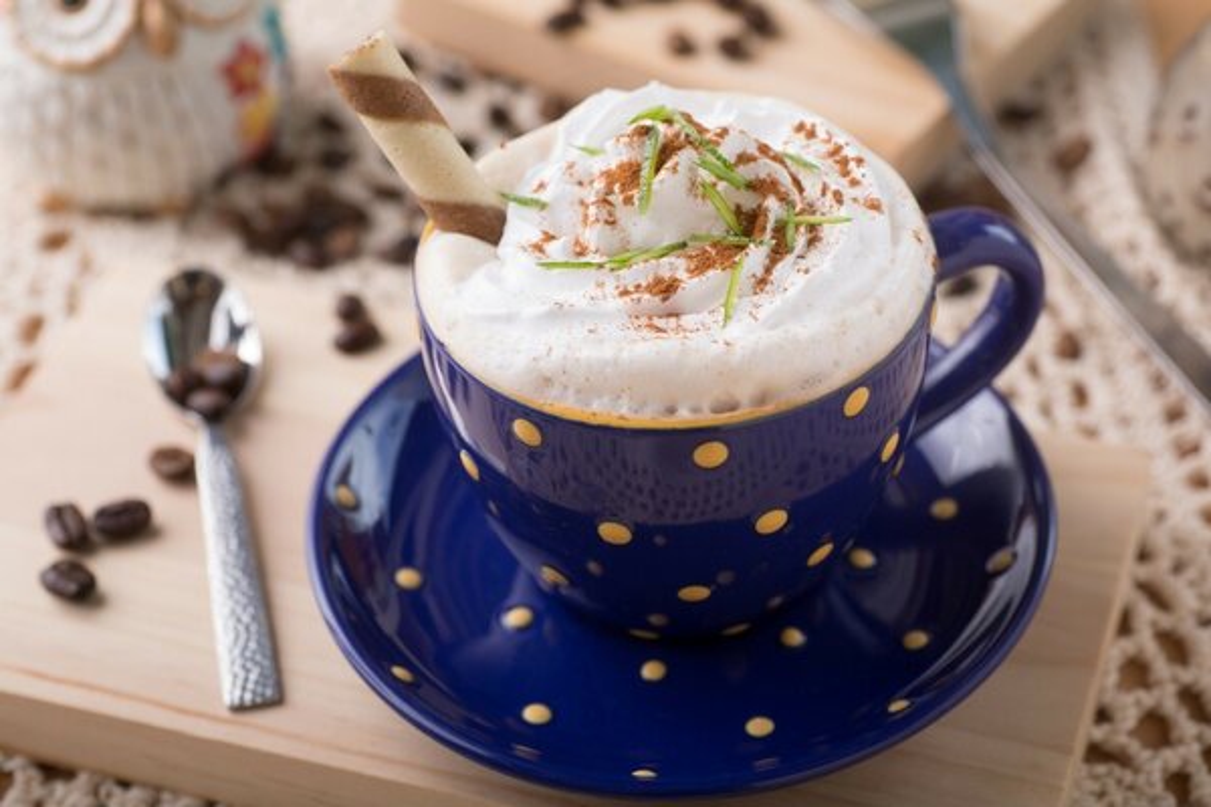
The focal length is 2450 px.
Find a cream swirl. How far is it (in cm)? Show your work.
Position in the image: (681, 259)
Edge pixels: (418, 283), (927, 239)
Span in pixels = √((927 - 418)² + (283 - 239)²) = 511 px
Real span ≈ 9.4 cm
Distance = focal length · real span / span in pixels = 2450 · 9.4 / 511 = 45.1 cm
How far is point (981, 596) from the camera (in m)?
0.491
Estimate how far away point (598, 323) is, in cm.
44.0
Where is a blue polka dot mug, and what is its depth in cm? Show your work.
Position in the image: (725, 469)
Edge pixels: (471, 559), (1040, 305)
Span in pixels = √((1040 - 471)² + (559 - 305)²) = 623 px
Real span ≈ 11.7 cm
Distance = focal length · real span / span in pixels = 2450 · 11.7 / 623 = 46.0 cm
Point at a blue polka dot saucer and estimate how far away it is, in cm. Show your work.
Position in the image: (673, 693)
Edge pixels: (321, 608), (1030, 614)
Span in pixels = √((1030 - 321)² + (614 - 608)²) = 709 px
Real span ≈ 14.2 cm
Distance = focal length · real span / span in pixels = 2450 · 14.2 / 709 = 49.1 cm
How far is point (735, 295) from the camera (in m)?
0.443
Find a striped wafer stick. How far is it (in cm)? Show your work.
Position in the image: (416, 140)
Edge pixels: (352, 51), (493, 243)
Span in pixels = √((493 - 352)² + (243 - 51)²) = 238 px
Real span ≈ 4.5 cm
Distance = focal length · real span / span in pixels = 2450 · 4.5 / 238 = 46.3 cm
